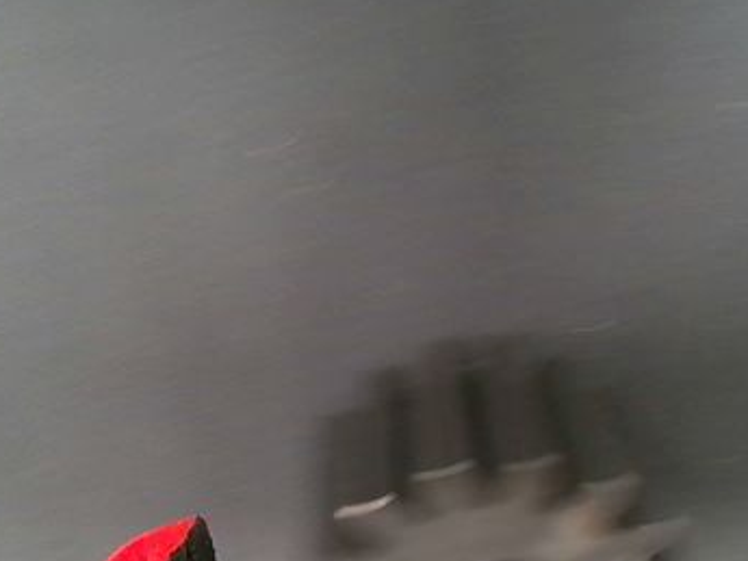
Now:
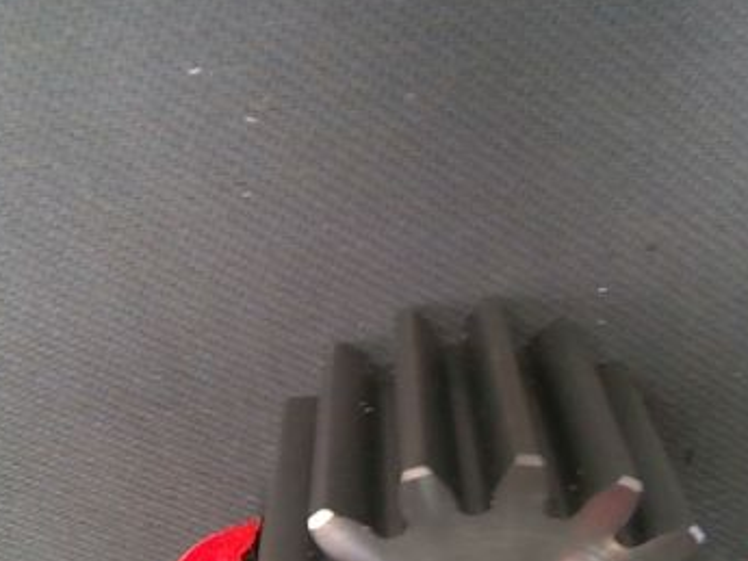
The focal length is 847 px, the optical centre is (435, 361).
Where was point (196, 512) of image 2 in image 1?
[238, 510]
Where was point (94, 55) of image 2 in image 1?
[176, 141]
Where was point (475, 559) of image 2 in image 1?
[471, 548]
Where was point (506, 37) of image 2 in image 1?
[502, 131]
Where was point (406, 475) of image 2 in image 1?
[417, 478]
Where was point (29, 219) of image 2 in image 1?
[116, 267]
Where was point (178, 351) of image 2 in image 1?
[231, 375]
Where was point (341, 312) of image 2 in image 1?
[365, 345]
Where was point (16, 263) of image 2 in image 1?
[103, 301]
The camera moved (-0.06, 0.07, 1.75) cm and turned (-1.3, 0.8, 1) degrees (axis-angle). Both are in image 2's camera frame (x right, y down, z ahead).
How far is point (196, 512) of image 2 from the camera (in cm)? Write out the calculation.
Match in image 1: (238, 510)
Lens distortion: small
With the camera's turn undone = (238, 510) rotated by (1.3, -0.8, -1) degrees = (229, 494)
Shift in x = 229 - 196 = 33 px
Pixels from centre = 229 - 435 = -206 px
Depth = (focal length * move right - pixels from centre * move ahead) / shift = (847 * (-0.06) - (-206) * 1.75) / 33 = (-50.82 - (-360.5)) / 33 = 309.68 / 33 = 9.4 cm
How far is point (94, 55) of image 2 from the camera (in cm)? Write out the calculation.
Match in image 1: (176, 141)
Lens distortion: small
With the camera's turn undone = (176, 141) rotated by (1.3, -0.8, -1) degrees = (157, 124)
Shift in y = 124 - 55 = 69 px
Pixels from centre = 124 - 361 = -237 px
Depth = (focal length * move down - pixels from centre * move ahead) / shift = (847 * 0.07 - (-237) * 1.75) / 69 = (59.29 - (-414.75)) / 69 = 474.04 / 69 = 6.9 cm
